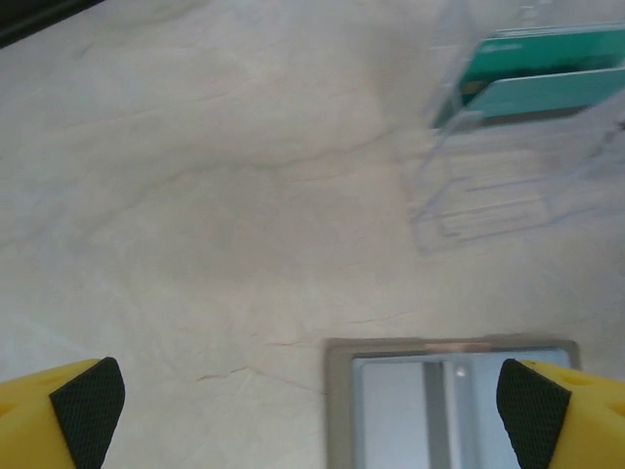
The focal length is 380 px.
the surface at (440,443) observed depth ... 20.7 cm
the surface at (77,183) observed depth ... 21.7 cm
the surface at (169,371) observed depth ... 20.4 cm
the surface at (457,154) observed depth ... 25.8 cm
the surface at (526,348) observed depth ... 23.1 cm
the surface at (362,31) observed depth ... 26.7 cm
